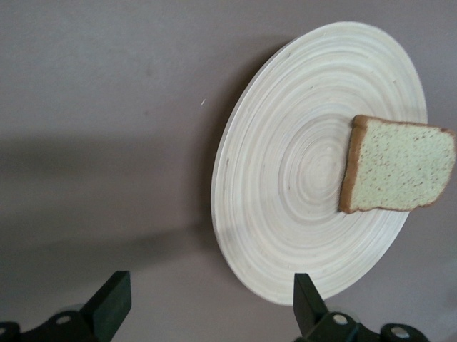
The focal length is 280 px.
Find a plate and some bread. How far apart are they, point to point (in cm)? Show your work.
Plate: pixel (300, 179), depth ≈ 30.4 cm
Bread: pixel (399, 174), depth ≈ 32.8 cm
Gap in the image plane ≈ 12.5 cm
Depth gap = 32.8 − 30.4 = 2.4 cm
Distance = √(gap in the image plane² + depth gap²) = √(12.5² + 2.4²) = 12.7 cm
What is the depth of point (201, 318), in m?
0.302
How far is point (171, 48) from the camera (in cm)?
22.2
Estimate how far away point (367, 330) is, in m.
0.107
